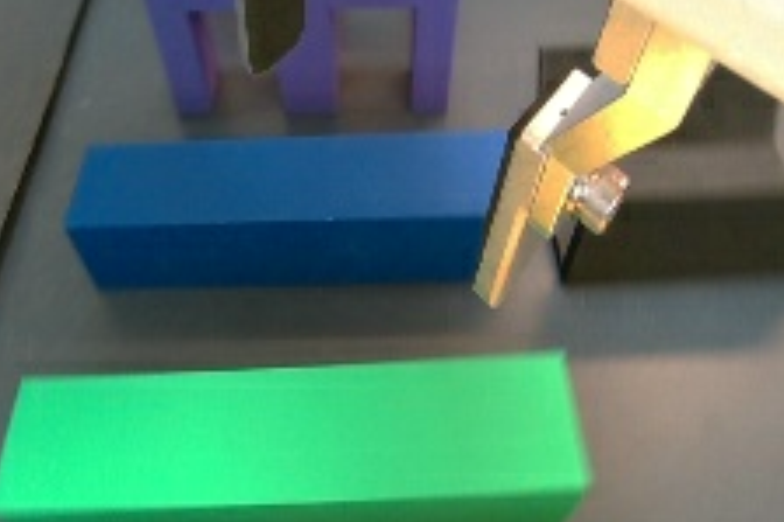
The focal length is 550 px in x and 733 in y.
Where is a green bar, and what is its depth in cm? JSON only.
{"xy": [463, 446], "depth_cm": 18.3}
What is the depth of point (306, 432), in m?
0.19
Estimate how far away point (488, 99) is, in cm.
30.9
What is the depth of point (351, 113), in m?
0.31
